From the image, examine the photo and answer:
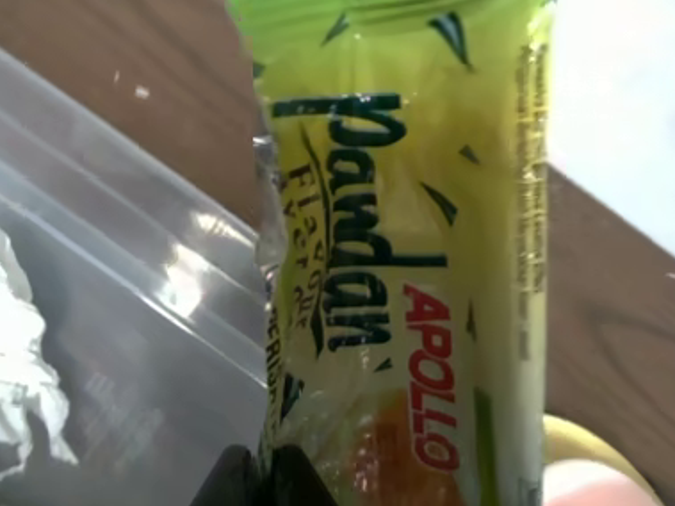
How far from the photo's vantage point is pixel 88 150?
21.6cm

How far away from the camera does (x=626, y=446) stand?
1.271ft

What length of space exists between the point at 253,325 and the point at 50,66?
19.3 cm

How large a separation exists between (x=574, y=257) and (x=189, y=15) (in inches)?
12.62

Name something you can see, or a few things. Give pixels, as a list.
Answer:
- green-and-orange snack wrapper [414, 255]

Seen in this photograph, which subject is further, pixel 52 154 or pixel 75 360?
pixel 75 360

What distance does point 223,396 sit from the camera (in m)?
0.281

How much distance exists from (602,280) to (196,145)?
305mm

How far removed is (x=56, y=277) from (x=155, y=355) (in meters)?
0.063

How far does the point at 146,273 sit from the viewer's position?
291 mm

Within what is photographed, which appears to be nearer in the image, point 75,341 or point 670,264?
point 75,341

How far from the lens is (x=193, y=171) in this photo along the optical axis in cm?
33.4

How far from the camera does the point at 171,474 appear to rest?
25.5 cm

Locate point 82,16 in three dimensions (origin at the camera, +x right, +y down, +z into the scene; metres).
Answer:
(-0.159, -0.148, 0.347)

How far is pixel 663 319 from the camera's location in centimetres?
45.5

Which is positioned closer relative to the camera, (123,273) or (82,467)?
(82,467)

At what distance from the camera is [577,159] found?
453 millimetres

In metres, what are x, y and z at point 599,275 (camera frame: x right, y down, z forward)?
(0.187, 0.017, 0.446)
